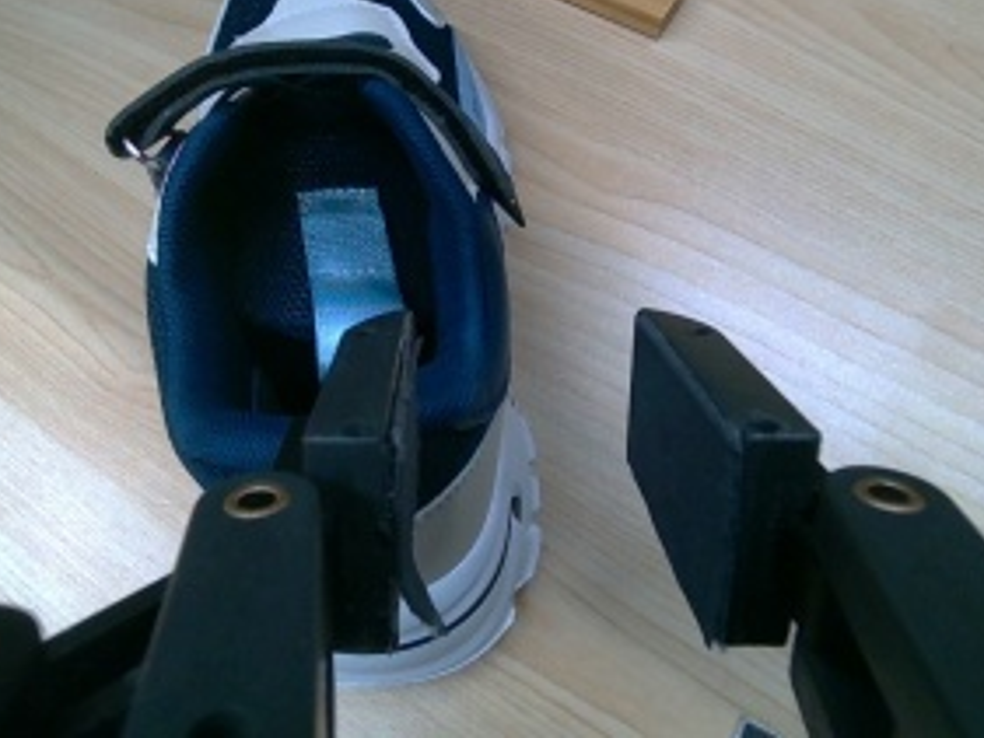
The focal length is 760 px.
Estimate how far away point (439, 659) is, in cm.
17.8
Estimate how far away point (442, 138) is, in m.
0.15
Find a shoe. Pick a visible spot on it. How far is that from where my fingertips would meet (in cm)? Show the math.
Where the fingertips would meet: pixel (521, 362), depth ~ 11.2 cm
Shoe: pixel (334, 187), depth ~ 19.0 cm
Ahead = object depth - fingertip depth = 19.0 - 11.2 = 7.8 cm
Right of the fingertips ~ -4.0 cm
Down from the fingertips ~ -3.9 cm
Distance = sqrt(ahead**2 + right**2 + down**2) = sqrt(7.8**2 + (-4.0)**2 + (-3.9)**2) = 9.6 cm
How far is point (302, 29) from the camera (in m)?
0.21
